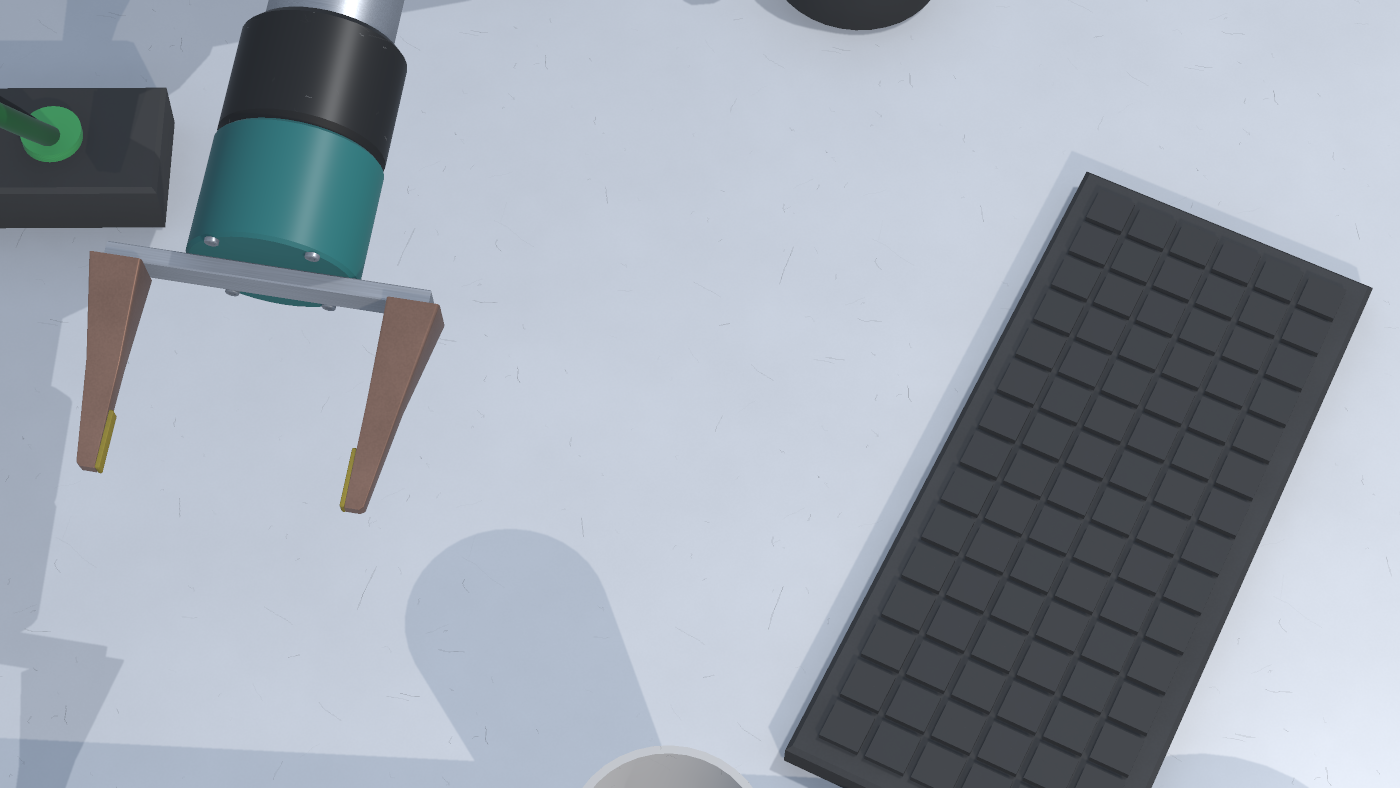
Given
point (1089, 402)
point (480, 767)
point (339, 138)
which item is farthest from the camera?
point (1089, 402)

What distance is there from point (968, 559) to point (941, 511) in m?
0.02

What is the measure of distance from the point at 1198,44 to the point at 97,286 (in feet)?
1.78

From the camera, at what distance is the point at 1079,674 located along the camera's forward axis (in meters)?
1.07

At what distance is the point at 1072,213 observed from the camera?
46.46 inches

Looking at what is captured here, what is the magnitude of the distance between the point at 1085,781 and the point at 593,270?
304 mm

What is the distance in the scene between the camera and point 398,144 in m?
1.21

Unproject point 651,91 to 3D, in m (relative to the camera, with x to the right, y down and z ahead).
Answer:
(-0.021, -0.133, 1.225)

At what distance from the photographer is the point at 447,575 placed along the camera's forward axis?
110.2cm

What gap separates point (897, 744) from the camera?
1.05 metres

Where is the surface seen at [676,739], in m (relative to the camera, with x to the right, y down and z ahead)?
(-0.009, 0.133, 1.068)

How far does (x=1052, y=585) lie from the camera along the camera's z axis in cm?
109.0

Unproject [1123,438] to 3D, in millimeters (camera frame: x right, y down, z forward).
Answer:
(171, 18, 1125)

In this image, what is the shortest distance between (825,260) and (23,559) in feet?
1.16

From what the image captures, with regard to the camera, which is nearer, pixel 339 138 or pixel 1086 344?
pixel 339 138

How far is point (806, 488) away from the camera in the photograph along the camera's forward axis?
1125 millimetres

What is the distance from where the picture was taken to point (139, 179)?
115.9 centimetres

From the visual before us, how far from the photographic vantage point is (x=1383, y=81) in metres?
1.24

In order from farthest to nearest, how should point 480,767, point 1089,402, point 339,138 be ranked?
point 1089,402 > point 480,767 > point 339,138

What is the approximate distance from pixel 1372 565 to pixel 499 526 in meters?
0.35

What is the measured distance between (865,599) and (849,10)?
0.29 m

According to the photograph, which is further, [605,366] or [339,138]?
[605,366]
